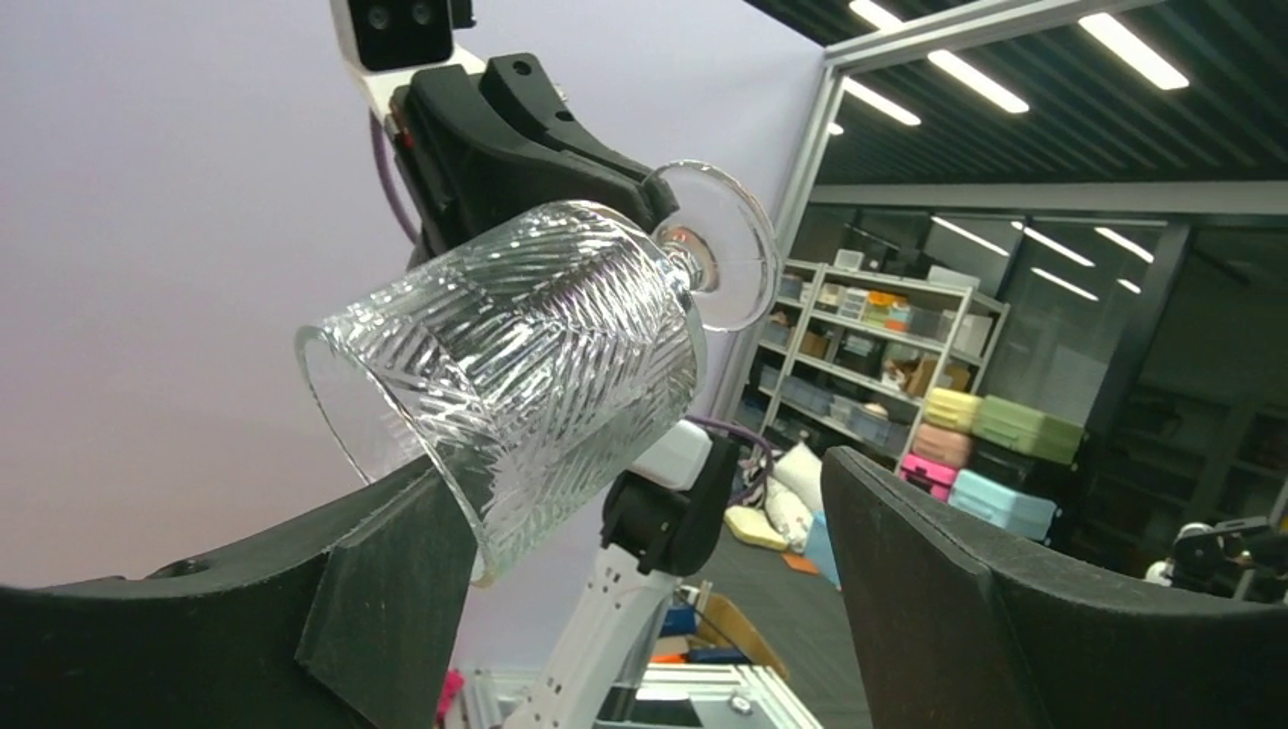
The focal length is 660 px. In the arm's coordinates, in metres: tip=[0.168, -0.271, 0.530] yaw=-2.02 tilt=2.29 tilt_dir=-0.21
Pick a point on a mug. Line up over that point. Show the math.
Mug: pixel (517, 380)
Going straight down, the gripper lands at: (652, 452)
Offset right in the image: about -0.029 m
Offset up in the image: about -0.024 m, after correcting for the viewing angle (in raw pixels, the point is above the landing spot)
Image right, in the arm's axes = (cos(yaw), sin(yaw)) = (cos(-2.02), sin(-2.02)) = (-0.434, -0.901)
Image up, in the arm's axes = (-sin(yaw), cos(yaw)) = (0.901, -0.434)
Move = offset right * image right + offset up * image up = -0.029 * (-0.434, -0.901) + (-0.024) * (0.901, -0.434) = (-0.009, 0.037) m
Target = tip + move = (0.168, -0.271) + (-0.009, 0.037) = (0.159, -0.234) m
Distance to move = sqrt((-0.009)^2 + 0.037^2) = 0.038 m
Lined up before the move (within 0.02 m)? 0.038 >= 0.02, so no
